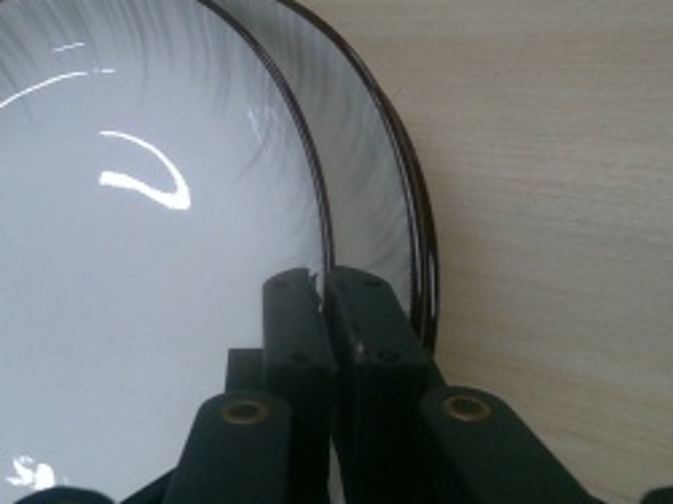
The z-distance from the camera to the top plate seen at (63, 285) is 18.7 cm.
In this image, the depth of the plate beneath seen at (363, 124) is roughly 12.4 cm.
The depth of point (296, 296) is 9.5 cm.
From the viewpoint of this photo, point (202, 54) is 16.6 cm away.
